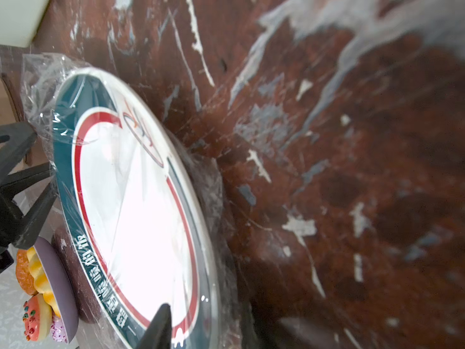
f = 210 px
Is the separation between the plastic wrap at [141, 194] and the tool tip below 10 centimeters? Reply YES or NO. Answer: YES.
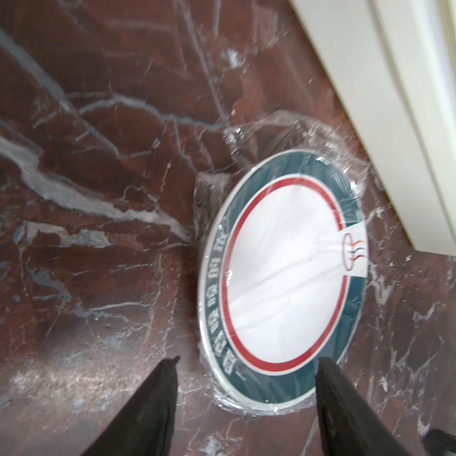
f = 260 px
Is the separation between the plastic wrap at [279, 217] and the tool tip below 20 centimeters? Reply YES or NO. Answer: YES.
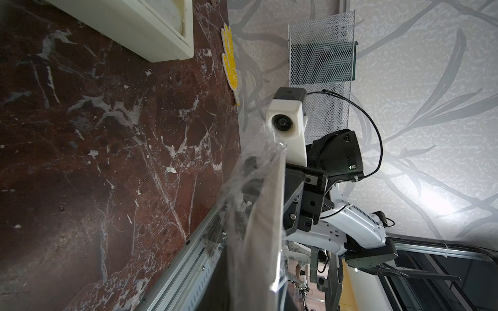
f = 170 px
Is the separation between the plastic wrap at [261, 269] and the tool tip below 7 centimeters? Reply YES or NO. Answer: YES.
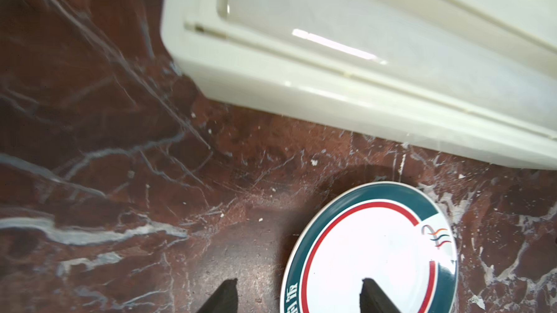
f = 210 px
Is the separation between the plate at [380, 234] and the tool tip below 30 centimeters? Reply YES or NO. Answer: YES.
